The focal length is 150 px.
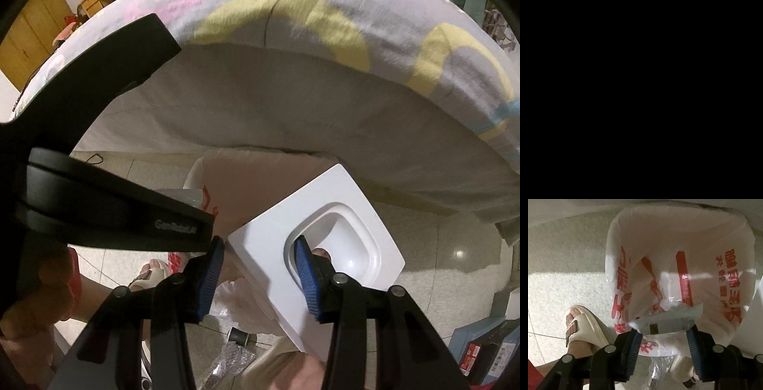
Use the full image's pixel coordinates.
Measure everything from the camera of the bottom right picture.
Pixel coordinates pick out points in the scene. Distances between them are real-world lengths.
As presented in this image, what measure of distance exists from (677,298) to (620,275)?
23.7 cm

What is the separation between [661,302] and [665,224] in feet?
0.70

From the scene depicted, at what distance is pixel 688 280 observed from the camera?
39.5 centimetres

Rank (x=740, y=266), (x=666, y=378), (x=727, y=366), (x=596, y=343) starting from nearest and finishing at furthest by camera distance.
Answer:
(x=727, y=366) < (x=740, y=266) < (x=596, y=343) < (x=666, y=378)

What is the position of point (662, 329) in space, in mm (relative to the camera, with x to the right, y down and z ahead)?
(12, 26, 106)

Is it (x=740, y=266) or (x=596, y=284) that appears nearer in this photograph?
(x=740, y=266)

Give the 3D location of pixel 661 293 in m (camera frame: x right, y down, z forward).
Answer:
(0.042, -0.004, 0.395)

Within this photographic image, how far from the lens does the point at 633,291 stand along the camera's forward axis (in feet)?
0.89

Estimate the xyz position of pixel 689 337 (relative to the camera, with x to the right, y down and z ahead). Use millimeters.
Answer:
(31, 31, 100)

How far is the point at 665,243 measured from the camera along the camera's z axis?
338 millimetres

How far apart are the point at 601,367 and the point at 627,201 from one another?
0.16 meters

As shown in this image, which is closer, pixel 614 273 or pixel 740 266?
pixel 614 273

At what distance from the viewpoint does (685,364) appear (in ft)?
1.26

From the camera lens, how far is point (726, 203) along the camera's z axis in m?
0.12

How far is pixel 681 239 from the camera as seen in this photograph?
32.8 cm

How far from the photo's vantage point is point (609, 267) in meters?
0.18

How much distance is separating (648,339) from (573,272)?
304 mm

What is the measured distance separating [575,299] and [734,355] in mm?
443

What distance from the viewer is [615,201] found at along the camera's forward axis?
0.448 feet

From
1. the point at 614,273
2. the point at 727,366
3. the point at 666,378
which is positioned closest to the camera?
the point at 727,366

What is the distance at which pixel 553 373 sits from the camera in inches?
2.30

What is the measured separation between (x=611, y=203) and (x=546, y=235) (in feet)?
1.18
